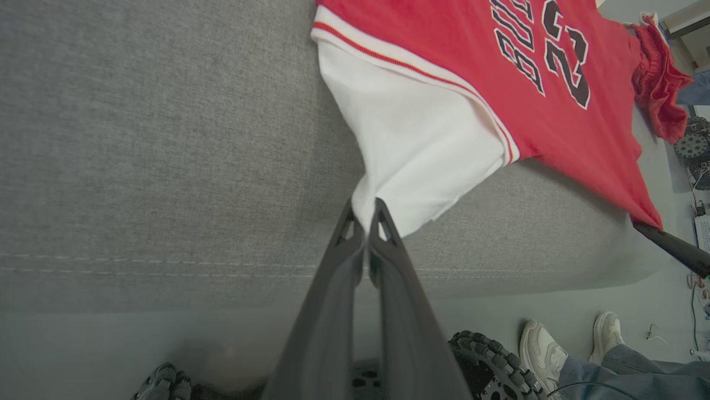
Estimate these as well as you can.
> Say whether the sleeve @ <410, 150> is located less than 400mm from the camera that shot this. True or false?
True
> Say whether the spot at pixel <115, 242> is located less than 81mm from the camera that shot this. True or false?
False
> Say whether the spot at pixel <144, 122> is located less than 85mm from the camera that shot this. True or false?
False
